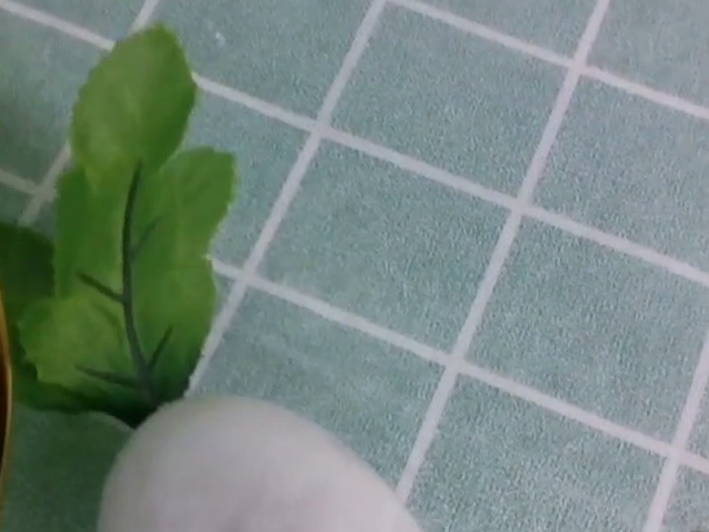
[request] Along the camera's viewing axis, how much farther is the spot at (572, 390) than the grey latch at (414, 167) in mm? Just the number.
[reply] not found
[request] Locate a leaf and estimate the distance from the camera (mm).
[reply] (128, 250), 203 millimeters
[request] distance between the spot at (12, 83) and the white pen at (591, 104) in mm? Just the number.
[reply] not in view
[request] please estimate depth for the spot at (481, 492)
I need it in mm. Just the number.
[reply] 226
